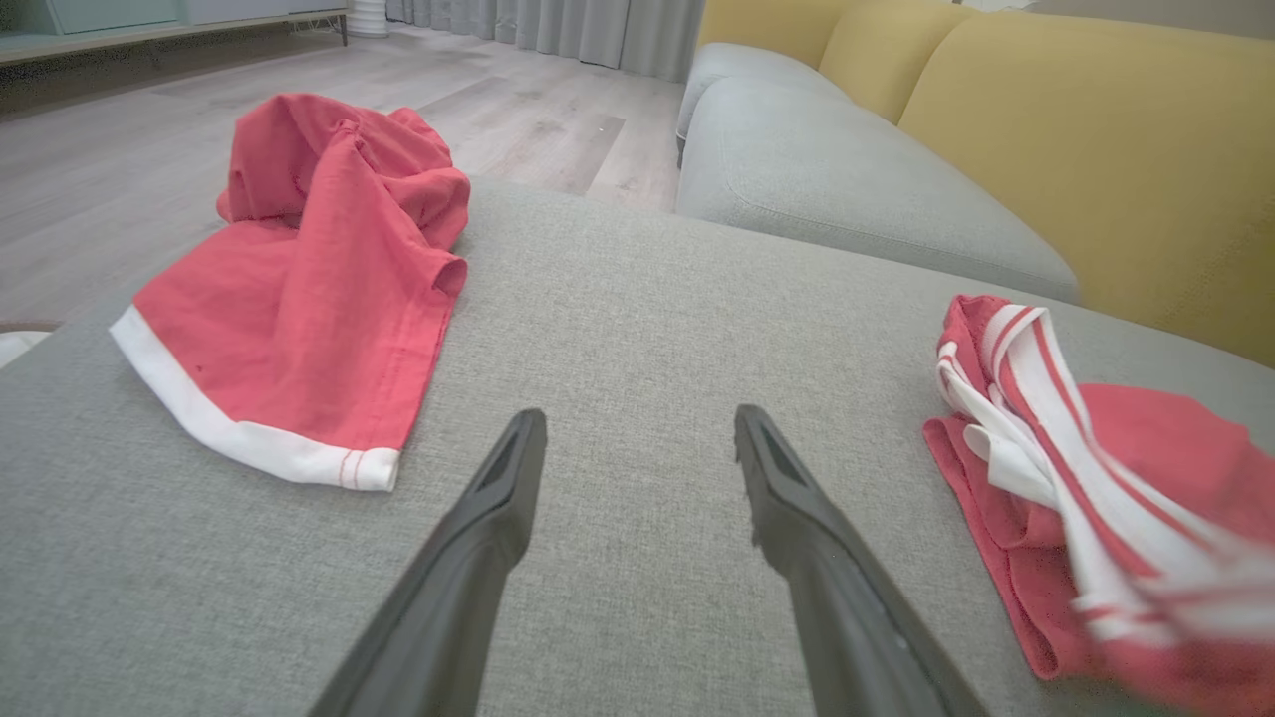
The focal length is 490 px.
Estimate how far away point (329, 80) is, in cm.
190.8
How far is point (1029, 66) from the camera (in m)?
0.961
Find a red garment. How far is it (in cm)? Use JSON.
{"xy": [281, 335], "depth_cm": 19.7}
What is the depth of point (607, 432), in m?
0.221
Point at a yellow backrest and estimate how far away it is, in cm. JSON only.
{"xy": [1104, 118], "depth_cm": 75.4}
